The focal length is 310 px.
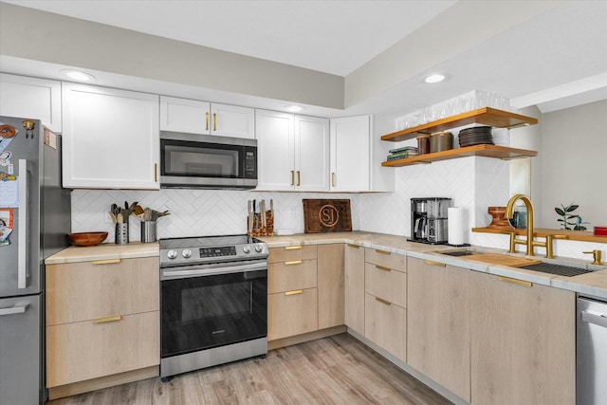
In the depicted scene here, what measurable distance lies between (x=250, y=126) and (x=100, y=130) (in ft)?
3.81

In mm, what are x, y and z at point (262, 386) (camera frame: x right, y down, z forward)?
(-286, 1276, 2166)

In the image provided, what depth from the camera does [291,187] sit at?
9.93ft

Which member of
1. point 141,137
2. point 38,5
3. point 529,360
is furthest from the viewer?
point 141,137

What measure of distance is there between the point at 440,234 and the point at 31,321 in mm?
2835

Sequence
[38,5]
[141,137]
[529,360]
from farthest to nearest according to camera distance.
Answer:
[141,137] > [38,5] > [529,360]

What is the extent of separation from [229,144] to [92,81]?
1056 mm

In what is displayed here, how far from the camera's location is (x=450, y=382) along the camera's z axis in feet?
6.25

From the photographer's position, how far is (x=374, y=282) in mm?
2555

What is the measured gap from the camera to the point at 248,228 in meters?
3.10

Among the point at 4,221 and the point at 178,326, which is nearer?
the point at 4,221

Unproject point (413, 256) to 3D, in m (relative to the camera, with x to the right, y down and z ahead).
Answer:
(0.76, 0.38, 2.18)

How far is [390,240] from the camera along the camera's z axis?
9.12 ft

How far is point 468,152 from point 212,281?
6.97ft

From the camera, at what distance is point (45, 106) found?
2.13 meters

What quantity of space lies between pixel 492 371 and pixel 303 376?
1.25 m

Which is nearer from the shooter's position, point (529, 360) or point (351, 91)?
point (529, 360)

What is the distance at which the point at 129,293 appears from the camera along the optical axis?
6.97ft

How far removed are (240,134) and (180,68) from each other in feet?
2.33

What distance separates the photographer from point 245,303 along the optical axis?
2469mm

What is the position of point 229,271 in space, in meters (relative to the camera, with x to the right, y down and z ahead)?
(-0.57, 0.53, 2.38)

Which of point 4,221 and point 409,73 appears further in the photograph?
point 409,73

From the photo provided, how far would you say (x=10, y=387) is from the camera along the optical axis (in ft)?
5.86
